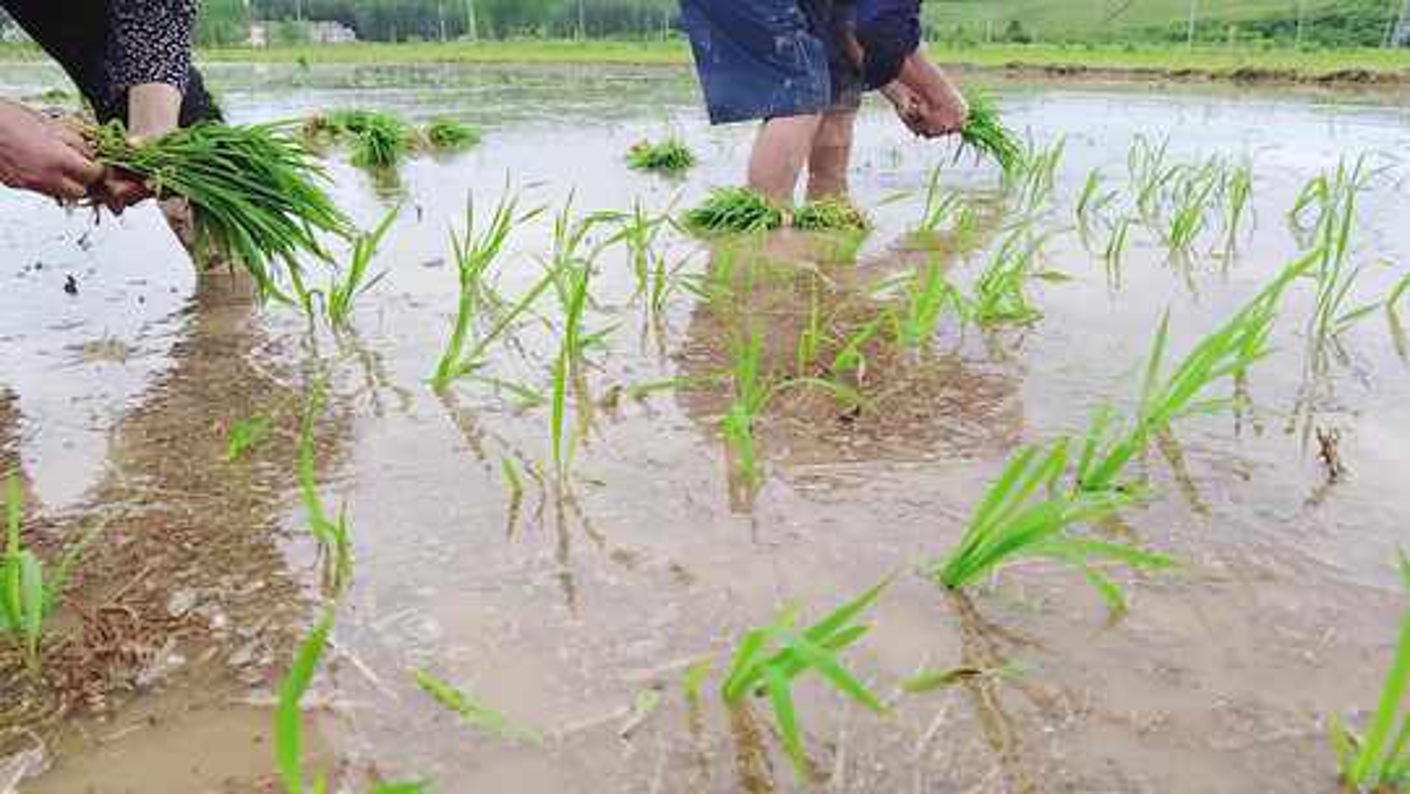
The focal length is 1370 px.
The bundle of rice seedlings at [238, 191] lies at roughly 122.3 cm from the camera.
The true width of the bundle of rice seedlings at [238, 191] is 12.9 cm.
